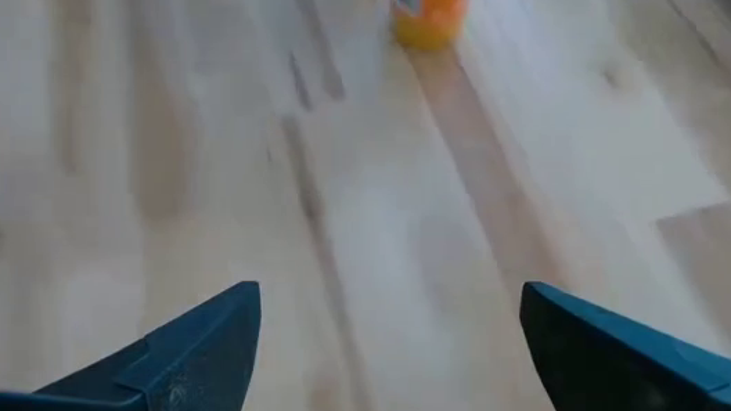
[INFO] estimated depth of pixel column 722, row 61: 283 mm
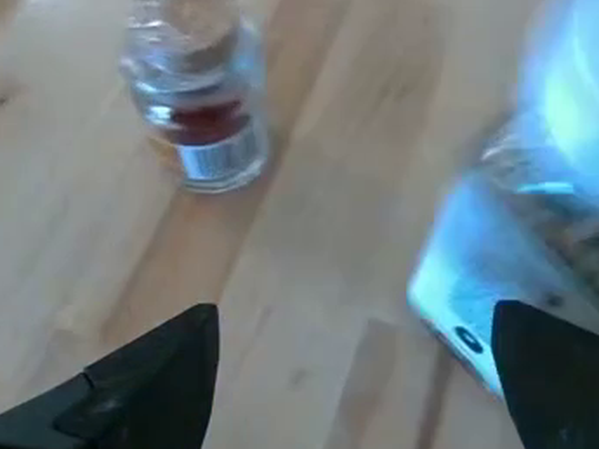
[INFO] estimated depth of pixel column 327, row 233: 184 mm
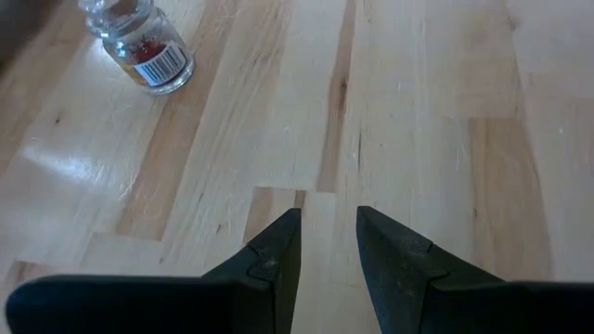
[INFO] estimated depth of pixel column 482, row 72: 165 mm
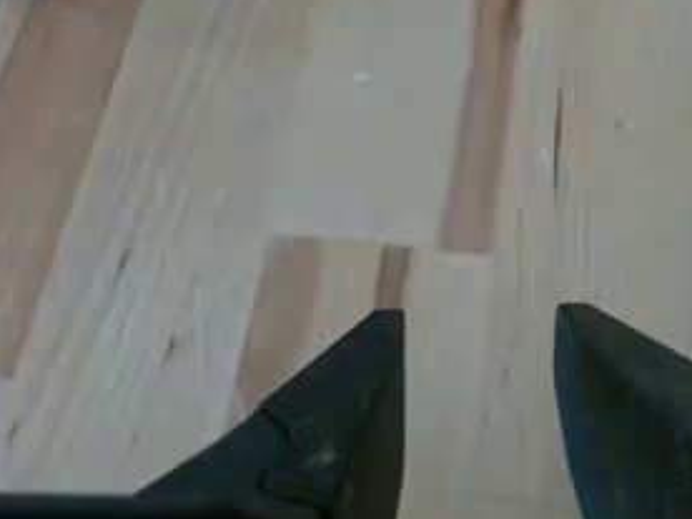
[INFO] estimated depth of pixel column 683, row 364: 83 mm
